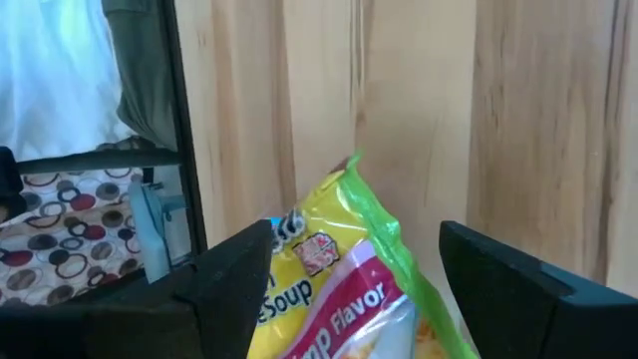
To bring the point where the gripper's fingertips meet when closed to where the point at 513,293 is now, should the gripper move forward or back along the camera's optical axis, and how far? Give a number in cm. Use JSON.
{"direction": "back", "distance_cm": 3.9}

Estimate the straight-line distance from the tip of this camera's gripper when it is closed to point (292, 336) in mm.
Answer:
43

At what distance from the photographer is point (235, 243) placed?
0.09 meters

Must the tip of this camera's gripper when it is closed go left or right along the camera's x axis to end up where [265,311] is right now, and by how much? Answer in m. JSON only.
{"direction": "left", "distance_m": 0.032}

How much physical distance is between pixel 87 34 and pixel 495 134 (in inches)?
22.77

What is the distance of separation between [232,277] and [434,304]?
0.214 feet

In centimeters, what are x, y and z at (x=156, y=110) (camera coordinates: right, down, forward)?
(-24.4, -10.0, 46.4)

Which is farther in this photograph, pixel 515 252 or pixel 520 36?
pixel 520 36

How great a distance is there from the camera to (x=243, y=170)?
19.9 centimetres

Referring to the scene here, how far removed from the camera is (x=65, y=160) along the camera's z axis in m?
0.60

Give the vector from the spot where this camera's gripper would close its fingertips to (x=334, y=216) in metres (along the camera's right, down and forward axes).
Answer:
(-0.007, -0.006, 0.001)

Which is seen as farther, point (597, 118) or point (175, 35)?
point (175, 35)

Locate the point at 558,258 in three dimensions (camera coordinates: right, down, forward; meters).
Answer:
(0.079, 0.027, 0.109)

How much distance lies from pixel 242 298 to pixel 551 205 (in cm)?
10.2

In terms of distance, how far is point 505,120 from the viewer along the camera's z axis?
11.0 centimetres

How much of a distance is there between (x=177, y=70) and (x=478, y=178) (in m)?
0.20

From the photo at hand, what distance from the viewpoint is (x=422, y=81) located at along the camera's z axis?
124 mm

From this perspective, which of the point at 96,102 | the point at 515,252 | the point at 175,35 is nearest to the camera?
the point at 515,252

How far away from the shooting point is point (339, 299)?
0.10 metres

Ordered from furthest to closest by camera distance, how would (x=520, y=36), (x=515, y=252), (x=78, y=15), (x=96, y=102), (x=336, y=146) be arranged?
(x=96, y=102) → (x=78, y=15) → (x=336, y=146) → (x=520, y=36) → (x=515, y=252)

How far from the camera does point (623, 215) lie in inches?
3.82

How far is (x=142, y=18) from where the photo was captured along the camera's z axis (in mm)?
418

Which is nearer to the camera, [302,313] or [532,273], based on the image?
[532,273]

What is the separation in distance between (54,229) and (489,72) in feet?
6.22

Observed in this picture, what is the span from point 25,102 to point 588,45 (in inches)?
27.12

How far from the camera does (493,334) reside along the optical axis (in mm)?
77

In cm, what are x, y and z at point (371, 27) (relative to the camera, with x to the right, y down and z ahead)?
(1.9, -6.2, 13.2)
